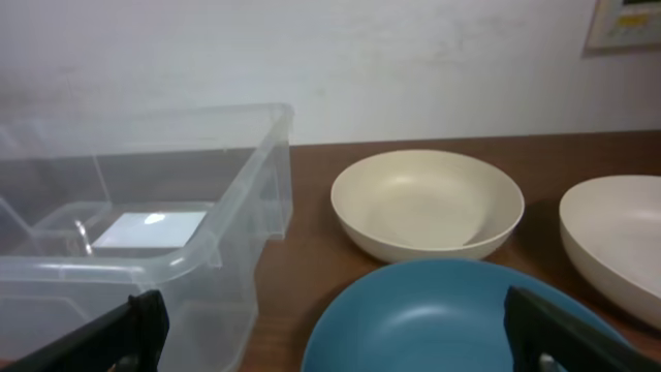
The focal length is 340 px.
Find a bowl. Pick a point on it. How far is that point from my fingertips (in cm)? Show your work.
Where the fingertips would meet: at (326, 307), depth ≈ 9.5 cm
Bowl: at (428, 205), depth ≈ 42.0 cm
Forward = object depth − fingertip depth = 42.0 − 9.5 = 32.5 cm
Right of the fingertips ≈ 12.6 cm
Down from the fingertips ≈ -0.9 cm
Straight-line distance = √(forward² + right² + down²) = √(32.5² + 12.6² + (-0.9)²) = 34.9 cm
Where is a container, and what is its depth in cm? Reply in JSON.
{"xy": [146, 197], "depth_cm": 47.8}
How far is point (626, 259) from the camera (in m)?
0.317
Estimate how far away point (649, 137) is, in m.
0.535
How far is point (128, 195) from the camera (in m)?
0.479
